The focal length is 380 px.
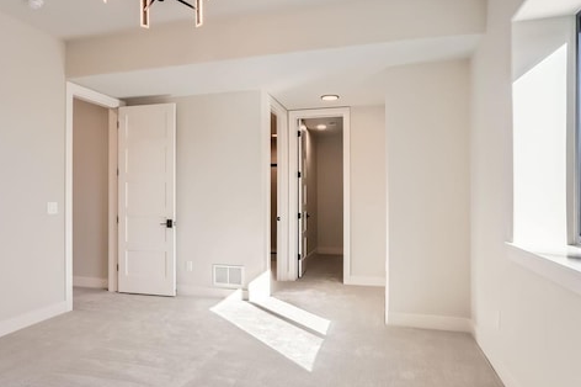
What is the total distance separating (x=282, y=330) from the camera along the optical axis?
335 centimetres

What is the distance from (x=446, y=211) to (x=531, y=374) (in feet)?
5.47

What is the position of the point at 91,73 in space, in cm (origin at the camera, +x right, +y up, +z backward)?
(-203, 122, -372)

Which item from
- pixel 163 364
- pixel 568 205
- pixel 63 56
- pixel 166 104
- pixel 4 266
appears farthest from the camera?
pixel 166 104

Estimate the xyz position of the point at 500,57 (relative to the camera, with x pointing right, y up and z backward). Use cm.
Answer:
(136, 88, -255)

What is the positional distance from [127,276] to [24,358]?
190cm

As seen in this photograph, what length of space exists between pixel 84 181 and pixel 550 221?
5027 millimetres

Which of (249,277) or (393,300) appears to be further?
(249,277)

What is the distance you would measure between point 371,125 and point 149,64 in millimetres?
2946

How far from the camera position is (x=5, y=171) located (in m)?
3.21

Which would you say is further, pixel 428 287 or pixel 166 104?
pixel 166 104

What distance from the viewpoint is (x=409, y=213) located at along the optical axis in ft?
11.8

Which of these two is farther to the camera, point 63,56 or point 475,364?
point 63,56

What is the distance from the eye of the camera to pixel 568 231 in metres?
2.17

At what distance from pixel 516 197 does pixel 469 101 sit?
1.44 metres

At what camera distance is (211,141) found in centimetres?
454

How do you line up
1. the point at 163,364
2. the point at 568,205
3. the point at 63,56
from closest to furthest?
the point at 568,205 < the point at 163,364 < the point at 63,56

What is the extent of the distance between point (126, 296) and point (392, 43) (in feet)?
13.0

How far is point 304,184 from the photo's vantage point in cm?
595

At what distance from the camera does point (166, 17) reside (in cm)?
330

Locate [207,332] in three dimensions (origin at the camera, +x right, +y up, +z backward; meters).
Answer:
(-0.75, -1.23, -3.28)

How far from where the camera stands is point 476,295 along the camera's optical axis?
3226 mm

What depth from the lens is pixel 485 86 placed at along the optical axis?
2916 mm
